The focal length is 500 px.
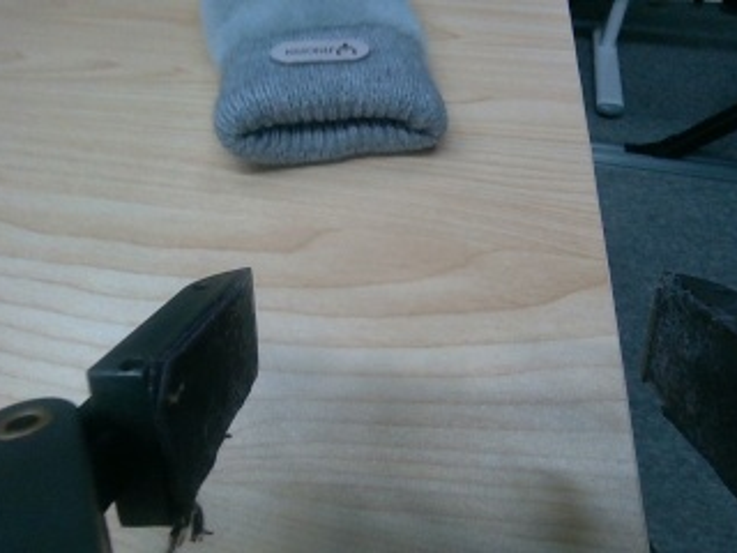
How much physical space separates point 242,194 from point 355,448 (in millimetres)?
105

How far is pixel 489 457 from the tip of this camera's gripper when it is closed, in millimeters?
40

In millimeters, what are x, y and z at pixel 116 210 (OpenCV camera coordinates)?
(-88, -23, 181)

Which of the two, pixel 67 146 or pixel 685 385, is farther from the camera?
pixel 67 146

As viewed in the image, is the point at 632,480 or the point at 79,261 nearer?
the point at 632,480

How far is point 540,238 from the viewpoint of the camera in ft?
0.54

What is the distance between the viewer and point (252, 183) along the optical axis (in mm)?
189

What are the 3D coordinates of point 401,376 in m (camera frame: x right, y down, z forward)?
(0.009, 0.027, 0.134)

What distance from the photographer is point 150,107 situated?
22.6cm

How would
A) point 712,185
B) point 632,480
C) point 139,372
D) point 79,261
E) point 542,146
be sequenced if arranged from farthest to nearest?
1. point 712,185
2. point 542,146
3. point 79,261
4. point 632,480
5. point 139,372

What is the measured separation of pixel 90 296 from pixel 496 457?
0.13 m

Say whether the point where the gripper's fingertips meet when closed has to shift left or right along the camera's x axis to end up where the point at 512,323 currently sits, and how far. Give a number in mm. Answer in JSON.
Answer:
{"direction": "right", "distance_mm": 26}

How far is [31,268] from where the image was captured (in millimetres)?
164

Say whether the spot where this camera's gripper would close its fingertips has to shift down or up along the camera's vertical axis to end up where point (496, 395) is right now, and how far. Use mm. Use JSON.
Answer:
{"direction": "down", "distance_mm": 25}

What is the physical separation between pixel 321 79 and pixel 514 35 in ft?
0.47

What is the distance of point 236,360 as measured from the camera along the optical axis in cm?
8.8

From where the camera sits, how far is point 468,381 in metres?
0.13

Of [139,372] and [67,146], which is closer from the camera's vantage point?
[139,372]

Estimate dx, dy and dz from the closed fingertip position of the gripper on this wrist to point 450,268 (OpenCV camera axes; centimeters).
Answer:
(1.0, -0.9, 4.7)

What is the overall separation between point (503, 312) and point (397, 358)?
0.116 ft

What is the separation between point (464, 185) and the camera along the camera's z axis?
0.18m

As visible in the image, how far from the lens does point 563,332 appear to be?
14.1cm

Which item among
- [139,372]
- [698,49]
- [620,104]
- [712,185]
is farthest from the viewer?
[698,49]

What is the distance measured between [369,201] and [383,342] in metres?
0.06

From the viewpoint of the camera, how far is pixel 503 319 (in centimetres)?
14.5

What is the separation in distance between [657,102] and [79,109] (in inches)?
60.65

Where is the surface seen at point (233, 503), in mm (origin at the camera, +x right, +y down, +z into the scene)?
(-30, 51, 114)
